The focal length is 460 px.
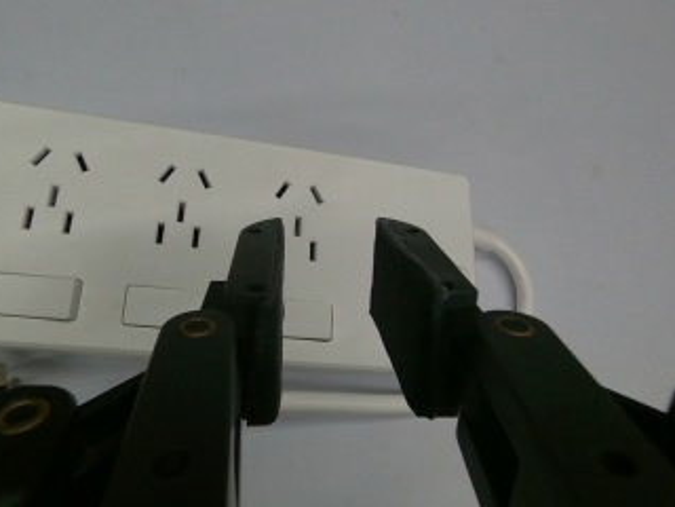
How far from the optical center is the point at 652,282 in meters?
0.254

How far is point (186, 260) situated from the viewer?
0.522 feet

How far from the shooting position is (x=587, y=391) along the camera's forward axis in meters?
0.064

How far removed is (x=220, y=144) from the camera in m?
0.175

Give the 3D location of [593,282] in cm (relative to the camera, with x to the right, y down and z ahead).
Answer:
(12.8, 1.4, 24.2)

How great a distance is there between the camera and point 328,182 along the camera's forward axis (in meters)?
0.184

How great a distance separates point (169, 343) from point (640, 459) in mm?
62

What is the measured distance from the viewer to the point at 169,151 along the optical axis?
0.553 ft

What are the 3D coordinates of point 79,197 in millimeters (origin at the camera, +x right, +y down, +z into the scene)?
(-91, -20, 154)

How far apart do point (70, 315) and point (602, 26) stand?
1.104ft

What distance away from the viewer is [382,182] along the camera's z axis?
7.51 inches

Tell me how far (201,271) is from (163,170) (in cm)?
4.1

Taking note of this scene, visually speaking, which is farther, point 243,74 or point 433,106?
point 433,106

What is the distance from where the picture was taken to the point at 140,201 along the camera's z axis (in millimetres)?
160

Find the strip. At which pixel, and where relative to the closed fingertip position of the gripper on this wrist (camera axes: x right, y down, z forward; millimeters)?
(114, 212), offset (-79, -22, 42)

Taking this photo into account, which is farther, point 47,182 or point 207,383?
point 47,182

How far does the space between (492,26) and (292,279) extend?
20.1cm

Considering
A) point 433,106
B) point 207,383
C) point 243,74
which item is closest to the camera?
point 207,383
